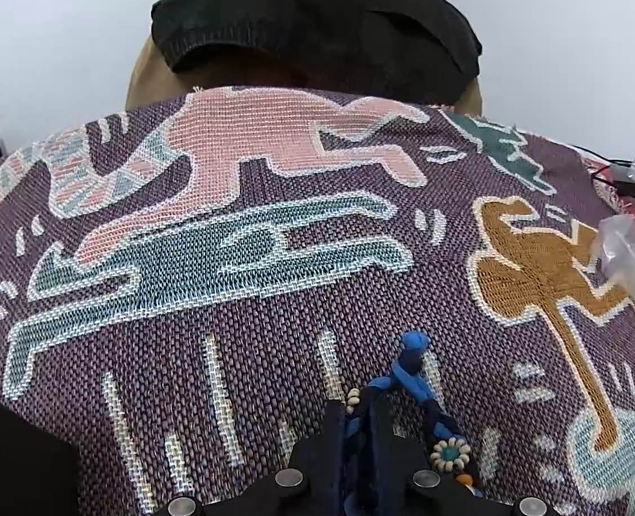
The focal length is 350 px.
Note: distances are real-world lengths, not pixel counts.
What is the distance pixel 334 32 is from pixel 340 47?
0.086ft

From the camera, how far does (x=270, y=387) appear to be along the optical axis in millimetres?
128

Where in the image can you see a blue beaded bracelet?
(411,369)

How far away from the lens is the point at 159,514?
0.056 metres

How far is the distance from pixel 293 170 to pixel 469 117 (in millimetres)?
207

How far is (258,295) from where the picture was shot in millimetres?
157

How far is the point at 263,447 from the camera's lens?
0.364 ft

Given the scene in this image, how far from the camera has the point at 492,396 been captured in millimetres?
131

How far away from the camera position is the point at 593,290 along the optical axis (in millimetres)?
186

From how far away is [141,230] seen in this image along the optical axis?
18.2 centimetres

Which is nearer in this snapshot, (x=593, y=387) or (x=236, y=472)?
(x=236, y=472)

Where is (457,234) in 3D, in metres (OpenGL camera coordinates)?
(0.085, 0.016, -0.202)

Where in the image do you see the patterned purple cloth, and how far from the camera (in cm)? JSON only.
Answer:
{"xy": [239, 324], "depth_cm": 14.6}

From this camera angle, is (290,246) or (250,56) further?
(250,56)

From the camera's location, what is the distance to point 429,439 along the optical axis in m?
0.110

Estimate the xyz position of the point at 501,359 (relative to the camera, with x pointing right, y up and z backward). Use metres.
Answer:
(0.088, -0.046, -0.144)

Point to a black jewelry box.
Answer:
(14, 504)

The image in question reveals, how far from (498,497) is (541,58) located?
3.557 feet

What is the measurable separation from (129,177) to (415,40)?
0.397 m

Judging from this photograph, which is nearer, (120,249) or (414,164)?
(120,249)
